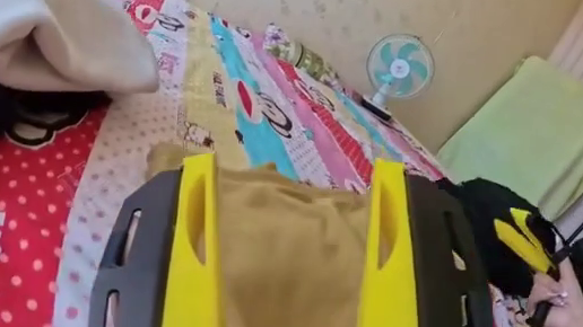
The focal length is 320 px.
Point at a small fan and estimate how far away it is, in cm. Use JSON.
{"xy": [401, 64], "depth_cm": 173.5}
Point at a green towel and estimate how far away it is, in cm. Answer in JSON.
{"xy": [544, 137], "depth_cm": 200.2}
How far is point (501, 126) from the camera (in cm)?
229.4
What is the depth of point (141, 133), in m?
0.418
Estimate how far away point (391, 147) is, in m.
1.358
